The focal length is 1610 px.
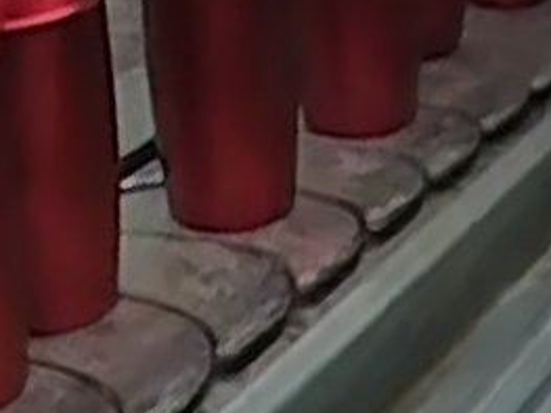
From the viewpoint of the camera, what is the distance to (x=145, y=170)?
38.17 inches

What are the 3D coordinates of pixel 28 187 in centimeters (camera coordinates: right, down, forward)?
(-12.1, -0.9, 78.3)

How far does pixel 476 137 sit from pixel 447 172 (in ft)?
0.131

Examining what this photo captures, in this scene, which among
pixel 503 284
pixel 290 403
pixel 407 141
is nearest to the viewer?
pixel 290 403

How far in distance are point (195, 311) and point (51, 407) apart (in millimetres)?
119

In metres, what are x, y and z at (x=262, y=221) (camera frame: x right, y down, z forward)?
(-0.008, 0.009, 0.969)

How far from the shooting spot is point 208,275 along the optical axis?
0.884 meters

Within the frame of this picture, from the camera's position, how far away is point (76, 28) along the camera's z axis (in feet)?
2.585

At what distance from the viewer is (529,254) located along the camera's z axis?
0.974 metres

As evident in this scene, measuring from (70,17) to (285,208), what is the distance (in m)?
0.240

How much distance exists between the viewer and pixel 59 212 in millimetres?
812

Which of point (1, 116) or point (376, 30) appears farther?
point (376, 30)

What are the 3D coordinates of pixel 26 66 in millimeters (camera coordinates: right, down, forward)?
(-120, -68, 774)

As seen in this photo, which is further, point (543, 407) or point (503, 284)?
point (503, 284)

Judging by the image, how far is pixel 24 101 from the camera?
777mm

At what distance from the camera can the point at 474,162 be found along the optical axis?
1.011m

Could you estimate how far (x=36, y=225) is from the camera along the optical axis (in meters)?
0.797

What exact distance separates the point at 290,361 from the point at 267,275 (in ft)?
0.319

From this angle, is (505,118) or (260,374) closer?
(260,374)

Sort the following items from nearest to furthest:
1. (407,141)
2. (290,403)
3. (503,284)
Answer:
(290,403) → (503,284) → (407,141)

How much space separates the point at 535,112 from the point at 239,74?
9.05 inches

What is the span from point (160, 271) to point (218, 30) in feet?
0.493

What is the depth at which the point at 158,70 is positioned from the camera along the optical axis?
37.34 inches
